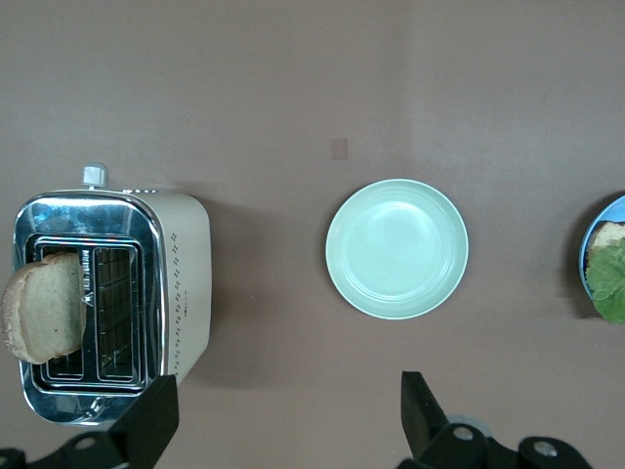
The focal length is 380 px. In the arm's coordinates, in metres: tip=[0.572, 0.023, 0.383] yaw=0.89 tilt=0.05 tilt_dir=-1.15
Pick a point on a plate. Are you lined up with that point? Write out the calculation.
Plate: pixel (397, 239)
Spot straight below the gripper: (314, 246)
Offset right in the picture ≈ 0.120 m
Offset up in the picture ≈ 0.007 m
Picture right, in the arm's axes = (cos(yaw), sin(yaw)) = (cos(0.89), sin(0.89)) = (0.629, 0.777)
Picture up, in the arm's axes = (-sin(yaw), cos(yaw)) = (-0.777, 0.629)
Move = offset right · picture right + offset up · picture up = 0.120 · (0.629, 0.777) + 0.007 · (-0.777, 0.629) = (0.070, 0.098) m
New position = tip + move = (0.572, 0.023) + (0.070, 0.098) = (0.642, 0.121) m
Length of the move = √(0.070² + 0.098²) = 0.120 m
Lined up (within 0.02 m)? 0.120 ≥ 0.02, so no
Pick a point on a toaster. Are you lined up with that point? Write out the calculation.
Toaster: pixel (140, 241)
Spot straight below the gripper: (314, 246)
Offset right in the picture ≈ -0.165 m
Offset up in the picture ≈ 0.035 m
Picture right, in the arm's axes = (cos(yaw), sin(yaw)) = (cos(0.89), sin(0.89)) = (0.629, 0.777)
Picture up, in the arm's axes = (-sin(yaw), cos(yaw)) = (-0.777, 0.629)
Move = offset right · picture right + offset up · picture up = -0.165 · (0.629, 0.777) + 0.035 · (-0.777, 0.629) = (-0.131, -0.106) m
New position = tip + move = (0.572, 0.023) + (-0.131, -0.106) = (0.441, -0.083) m
Length of the move = √((-0.131)² + (-0.106)²) = 0.169 m
Lined up (within 0.02 m)? 0.169 ≥ 0.02, so no
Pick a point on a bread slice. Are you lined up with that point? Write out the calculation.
Bread slice: pixel (42, 305)
Spot straight below the gripper: (314, 246)
Offset right in the picture ≈ -0.253 m
Offset up in the picture ≈ -0.021 m
Picture right, in the arm's axes = (cos(yaw), sin(yaw)) = (cos(0.89), sin(0.89)) = (0.629, 0.777)
Picture up, in the arm's axes = (-sin(yaw), cos(yaw)) = (-0.777, 0.629)
Move = offset right · picture right + offset up · picture up = -0.253 · (0.629, 0.777) + (-0.021) · (-0.777, 0.629) = (-0.143, -0.210) m
New position = tip + move = (0.572, 0.023) + (-0.143, -0.210) = (0.429, -0.187) m
Length of the move = √((-0.143)² + (-0.210)²) = 0.254 m
Lined up (within 0.02 m)? 0.254 ≥ 0.02, so no
